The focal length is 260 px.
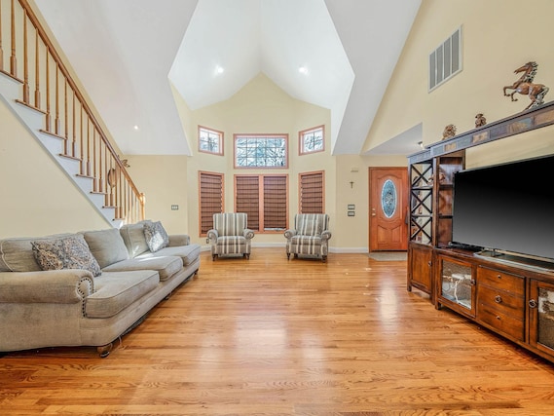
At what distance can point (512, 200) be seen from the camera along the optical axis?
2.21 meters

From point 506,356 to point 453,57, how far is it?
326cm

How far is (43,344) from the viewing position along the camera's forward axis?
1831 millimetres

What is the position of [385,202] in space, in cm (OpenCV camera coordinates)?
(258, -14, 632)

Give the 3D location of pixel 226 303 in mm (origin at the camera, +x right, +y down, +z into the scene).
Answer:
(-598, 1109, 2956)

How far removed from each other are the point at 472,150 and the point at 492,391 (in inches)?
93.2

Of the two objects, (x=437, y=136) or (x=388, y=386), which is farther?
(x=437, y=136)

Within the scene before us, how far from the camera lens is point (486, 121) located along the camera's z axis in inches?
110

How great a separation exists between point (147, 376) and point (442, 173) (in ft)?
11.1

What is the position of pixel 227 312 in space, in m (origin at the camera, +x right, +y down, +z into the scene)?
(-0.54, 1.11, 2.71)

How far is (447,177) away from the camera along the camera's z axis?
297 centimetres

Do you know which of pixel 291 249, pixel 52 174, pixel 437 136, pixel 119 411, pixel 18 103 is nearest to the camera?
pixel 119 411

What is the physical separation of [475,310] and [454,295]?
30 cm

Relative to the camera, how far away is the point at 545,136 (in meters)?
2.24

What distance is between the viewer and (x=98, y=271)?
2.43 metres

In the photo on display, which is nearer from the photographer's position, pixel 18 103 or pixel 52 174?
pixel 18 103

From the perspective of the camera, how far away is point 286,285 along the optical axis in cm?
363

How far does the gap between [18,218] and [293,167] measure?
5.53m

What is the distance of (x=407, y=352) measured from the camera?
2.04 meters

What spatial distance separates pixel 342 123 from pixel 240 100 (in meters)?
2.86

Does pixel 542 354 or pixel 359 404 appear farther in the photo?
pixel 542 354

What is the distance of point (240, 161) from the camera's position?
6814 millimetres

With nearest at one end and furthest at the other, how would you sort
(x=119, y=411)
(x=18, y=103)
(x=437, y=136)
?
(x=119, y=411)
(x=18, y=103)
(x=437, y=136)
